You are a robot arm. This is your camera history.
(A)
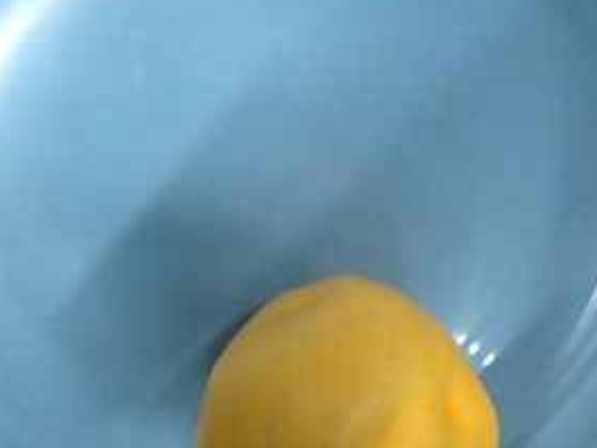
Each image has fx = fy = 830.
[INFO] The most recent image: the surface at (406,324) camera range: 139 mm
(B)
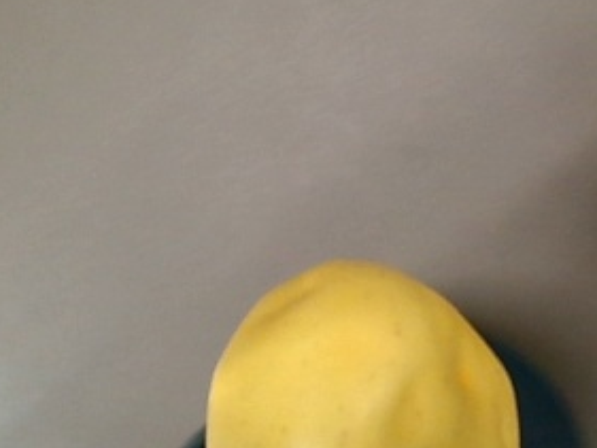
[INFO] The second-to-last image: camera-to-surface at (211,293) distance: 167 mm
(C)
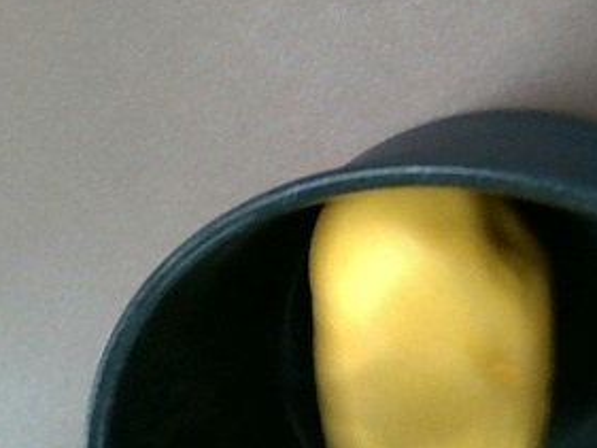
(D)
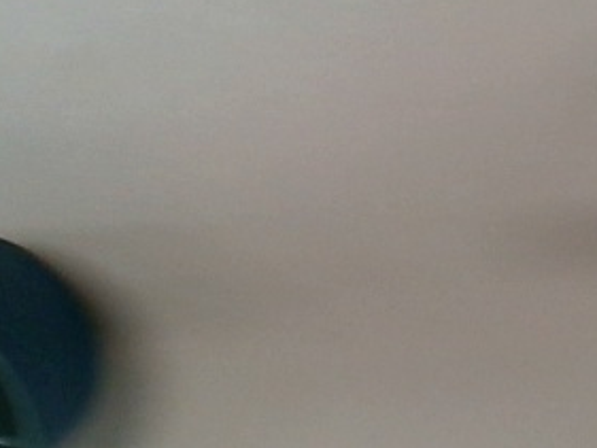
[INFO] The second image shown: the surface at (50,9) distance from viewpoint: 370 mm
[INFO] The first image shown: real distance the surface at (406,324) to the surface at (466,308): 37 mm
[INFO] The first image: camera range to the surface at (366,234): 164 mm
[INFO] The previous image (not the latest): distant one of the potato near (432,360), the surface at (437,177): the potato near (432,360)
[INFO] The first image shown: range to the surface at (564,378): 175 mm
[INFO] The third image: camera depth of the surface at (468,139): 179 mm
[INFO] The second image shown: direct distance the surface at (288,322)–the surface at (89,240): 274 mm
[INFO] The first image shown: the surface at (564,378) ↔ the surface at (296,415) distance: 72 mm
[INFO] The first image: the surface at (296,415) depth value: 133 mm
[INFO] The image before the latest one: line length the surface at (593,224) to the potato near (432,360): 68 mm
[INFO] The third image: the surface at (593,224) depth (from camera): 204 mm
